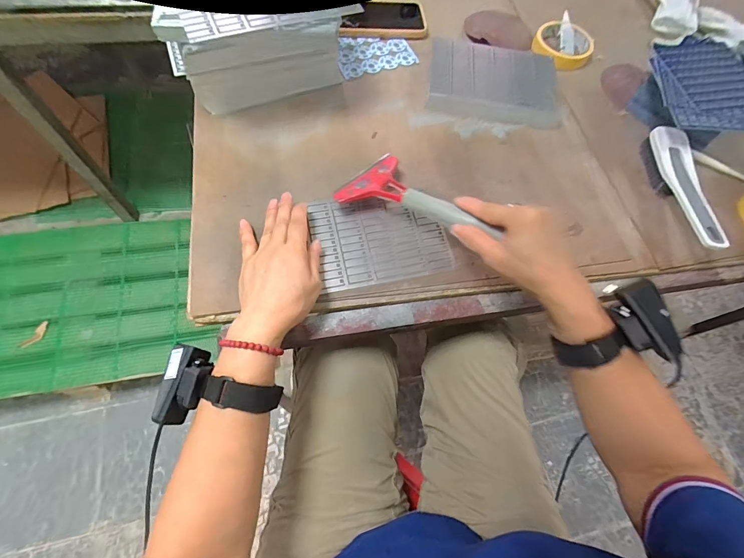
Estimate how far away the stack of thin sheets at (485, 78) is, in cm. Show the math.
Edge pixels: (428, 75), (559, 96)
Actual size ≈ 19.8 cm
Size in the image = sqrt((559 - 428)^2 + (96 - 75)^2) = 133 px
Focal length ≈ 360 px
Depth = focal length * actual size / size in the image = 360 * 19.8 / 133 = 53.6 cm
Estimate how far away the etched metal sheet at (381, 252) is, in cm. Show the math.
Edge pixels: (321, 262), (448, 240)
Actual size ≈ 15.4 cm
Size in the image = sqrt((448 - 321)^2 + (262 - 240)^2) = 129 px
Depth = focal length * actual size / size in the image = 360 * 15.4 / 129 = 43.0 cm
